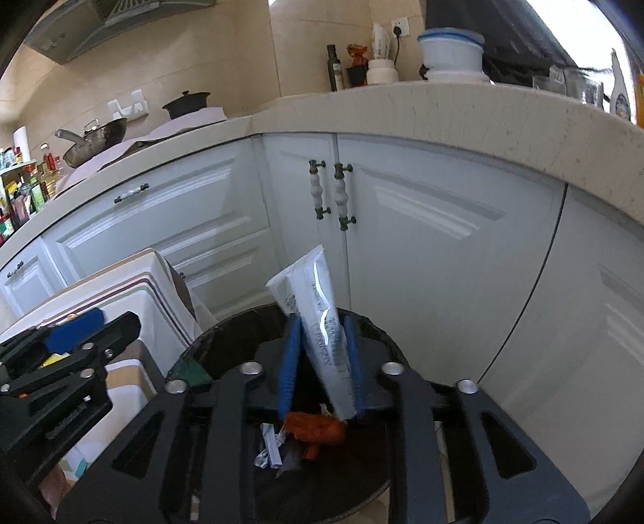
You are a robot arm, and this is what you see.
<question>What is the distance between the camera and the black-lined trash bin located at (x=242, y=319)? Reply in plain English.</question>
<answer>The black-lined trash bin located at (x=242, y=319) sits about 30.7 cm away.</answer>
<question>Using depth, how far is the white tube located at (x=318, y=306) from the black-lined trash bin located at (x=242, y=319)? Reply in plain English.</question>
<answer>Around 21.8 cm.</answer>
<question>So how far away from us is the white tube located at (x=318, y=306) in this picture? Reply in plain English.</question>
<answer>Roughly 12.4 cm from the viewpoint.</answer>
<question>In terms of distance to the camera, which is greater: the surface at (x=113, y=269) or the surface at (x=464, y=298)? Reply in plain English.</question>
<answer>It's the surface at (x=113, y=269).</answer>
<question>Of the orange wrapper located at (x=314, y=429) and the surface at (x=125, y=242), which sits deeper in the scene? Reply in plain English.</question>
<answer>The surface at (x=125, y=242) is the more distant one.</answer>
<question>Find which of the surface at (x=181, y=83) and the surface at (x=331, y=360) lies farther from the camera. Reply in plain English.</question>
<answer>Probably the surface at (x=181, y=83).</answer>
<question>Find the depth of the surface at (x=239, y=129). Reply in plain English.</question>
<answer>Around 61.6 cm.</answer>
<question>How far into the scene is the surface at (x=473, y=352), counting from the camera? Reply in plain English.</question>
<answer>It's about 27.8 cm away.</answer>
